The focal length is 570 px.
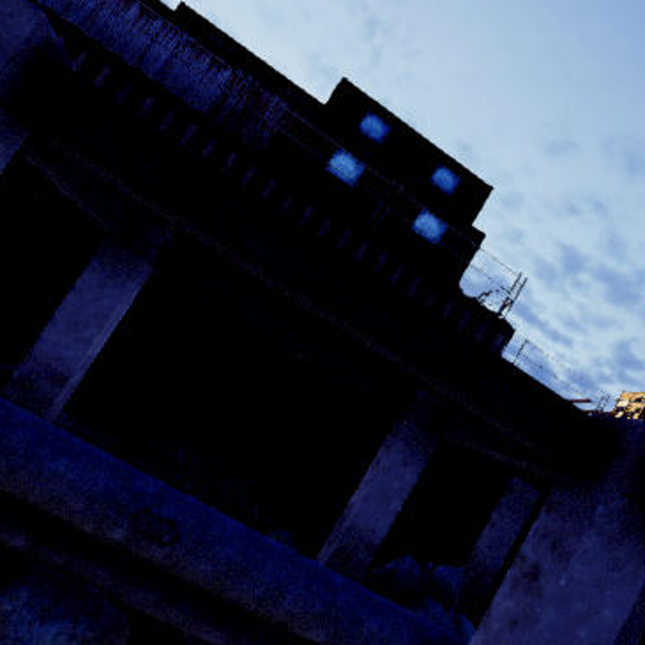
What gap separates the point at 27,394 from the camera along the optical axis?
7.95 m

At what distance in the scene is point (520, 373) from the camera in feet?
12.3

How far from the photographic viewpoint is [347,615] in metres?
5.27

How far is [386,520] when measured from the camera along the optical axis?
837 cm

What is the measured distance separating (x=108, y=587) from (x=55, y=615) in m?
0.56

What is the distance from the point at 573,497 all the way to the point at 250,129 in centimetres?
1405

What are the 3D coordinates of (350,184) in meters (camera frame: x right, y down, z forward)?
(0.89, -3.74, 16.16)

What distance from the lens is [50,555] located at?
18.3ft

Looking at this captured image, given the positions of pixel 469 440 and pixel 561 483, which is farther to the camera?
pixel 469 440

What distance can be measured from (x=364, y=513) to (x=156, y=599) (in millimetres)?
3567

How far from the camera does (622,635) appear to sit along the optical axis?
8705mm

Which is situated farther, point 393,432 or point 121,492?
point 393,432

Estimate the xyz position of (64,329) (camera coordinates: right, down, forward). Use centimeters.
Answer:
(-340, 15, 807)

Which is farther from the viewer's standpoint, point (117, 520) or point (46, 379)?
point (46, 379)

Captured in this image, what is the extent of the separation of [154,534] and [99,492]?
604mm

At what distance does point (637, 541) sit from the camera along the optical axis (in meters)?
3.60

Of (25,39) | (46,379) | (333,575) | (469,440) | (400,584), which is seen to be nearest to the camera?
(25,39)

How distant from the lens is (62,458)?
5147 millimetres

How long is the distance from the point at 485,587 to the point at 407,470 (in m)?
7.33

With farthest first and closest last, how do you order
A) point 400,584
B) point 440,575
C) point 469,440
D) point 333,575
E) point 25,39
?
point 440,575
point 400,584
point 469,440
point 333,575
point 25,39

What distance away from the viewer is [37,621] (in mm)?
5498

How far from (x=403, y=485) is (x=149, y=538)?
4406mm

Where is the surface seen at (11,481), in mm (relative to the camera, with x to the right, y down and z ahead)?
(-2613, 1386, 5053)
